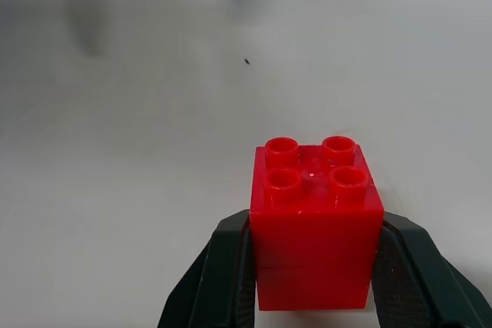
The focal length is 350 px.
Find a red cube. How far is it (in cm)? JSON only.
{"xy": [315, 202], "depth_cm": 7.9}
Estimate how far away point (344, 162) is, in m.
0.089
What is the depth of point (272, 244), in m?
0.081
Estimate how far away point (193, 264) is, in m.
0.071
